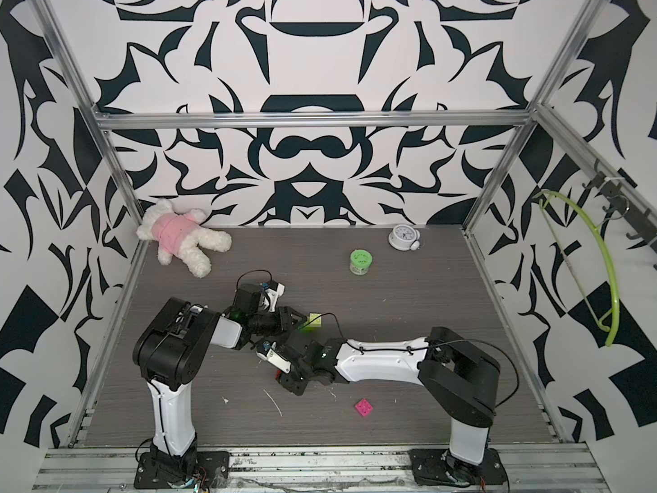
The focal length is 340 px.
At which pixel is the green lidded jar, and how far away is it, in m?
(360, 259), 1.080 m
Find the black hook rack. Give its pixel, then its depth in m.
(611, 188), 0.695 m
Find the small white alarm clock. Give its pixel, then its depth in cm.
(405, 237), 115.6 cm
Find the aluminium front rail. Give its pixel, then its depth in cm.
(61, 471), 76.5 cm
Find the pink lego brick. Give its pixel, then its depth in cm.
(363, 407), 82.1 cm
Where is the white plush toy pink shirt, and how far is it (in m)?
(176, 233), 1.080 m
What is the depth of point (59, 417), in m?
0.821
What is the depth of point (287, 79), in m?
0.884
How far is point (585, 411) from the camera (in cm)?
78.8
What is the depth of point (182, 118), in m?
0.950
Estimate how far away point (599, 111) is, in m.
0.751
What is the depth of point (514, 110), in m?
0.938
